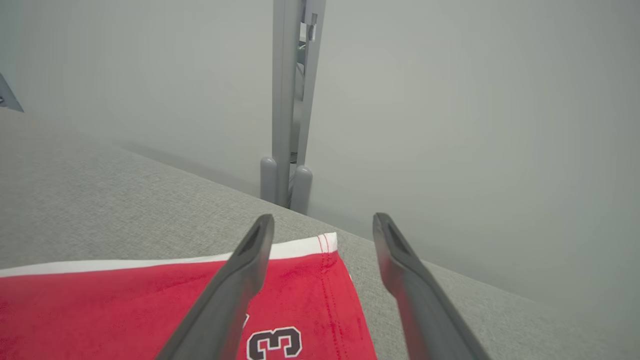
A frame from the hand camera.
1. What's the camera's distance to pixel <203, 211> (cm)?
23.4cm
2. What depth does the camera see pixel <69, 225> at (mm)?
195mm
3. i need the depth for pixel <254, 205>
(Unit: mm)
256mm
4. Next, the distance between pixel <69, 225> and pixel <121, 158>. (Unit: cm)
11.2cm
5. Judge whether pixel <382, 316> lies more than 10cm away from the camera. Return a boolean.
true
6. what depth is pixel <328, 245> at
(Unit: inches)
9.0in
